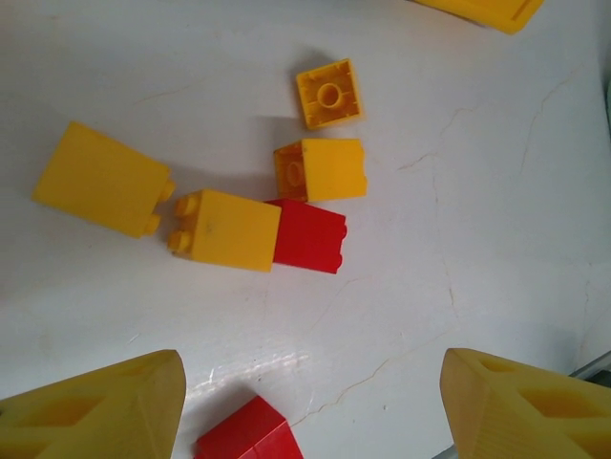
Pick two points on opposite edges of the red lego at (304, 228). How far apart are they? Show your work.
Real size ≈ 3.1 cm
Edge pixels: (297, 267), (309, 205)
Size in the image = √((309 - 297)² + (267 - 205)²) = 63 px
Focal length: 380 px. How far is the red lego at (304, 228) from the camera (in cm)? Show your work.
Depth = focal length × real size / size in the image = 380 × 3.1 / 63 = 18.7 cm
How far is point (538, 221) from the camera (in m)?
0.366
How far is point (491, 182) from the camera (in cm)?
32.4
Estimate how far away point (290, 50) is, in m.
0.220
